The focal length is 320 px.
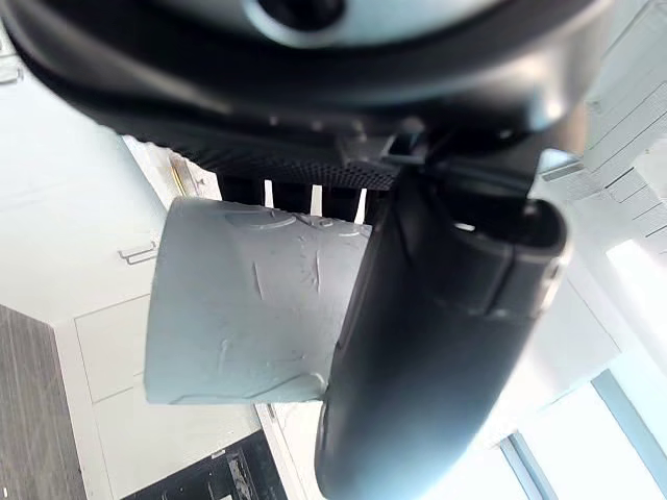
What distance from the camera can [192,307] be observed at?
0.276 feet

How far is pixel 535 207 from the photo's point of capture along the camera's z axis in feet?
0.186

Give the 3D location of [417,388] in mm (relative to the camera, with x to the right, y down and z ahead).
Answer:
(14, 26, 64)

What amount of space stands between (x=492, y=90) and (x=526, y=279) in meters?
0.031

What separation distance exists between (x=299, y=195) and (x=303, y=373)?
56mm

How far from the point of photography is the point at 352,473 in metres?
0.078

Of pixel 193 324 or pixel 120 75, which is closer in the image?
pixel 120 75

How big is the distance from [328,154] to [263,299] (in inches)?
1.89

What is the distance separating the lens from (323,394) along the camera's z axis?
0.296 ft

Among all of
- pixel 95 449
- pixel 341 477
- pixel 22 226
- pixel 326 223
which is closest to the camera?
pixel 341 477

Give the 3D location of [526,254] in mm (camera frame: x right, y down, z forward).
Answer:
(29, -1, 51)

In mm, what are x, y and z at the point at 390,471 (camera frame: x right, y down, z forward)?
(10, 49, 74)

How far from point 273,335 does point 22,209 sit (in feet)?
4.253

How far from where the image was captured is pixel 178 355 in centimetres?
8.3

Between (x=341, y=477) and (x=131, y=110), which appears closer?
(x=131, y=110)

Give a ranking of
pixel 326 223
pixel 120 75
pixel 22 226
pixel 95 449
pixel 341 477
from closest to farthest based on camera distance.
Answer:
pixel 120 75 → pixel 341 477 → pixel 326 223 → pixel 22 226 → pixel 95 449

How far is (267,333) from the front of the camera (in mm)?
89

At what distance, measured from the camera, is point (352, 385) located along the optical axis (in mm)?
74

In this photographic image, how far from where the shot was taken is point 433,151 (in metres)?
0.057

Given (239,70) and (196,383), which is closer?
(239,70)

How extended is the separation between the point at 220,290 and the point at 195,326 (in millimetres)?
11

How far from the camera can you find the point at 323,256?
0.098m

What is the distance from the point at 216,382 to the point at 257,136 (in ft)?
0.213
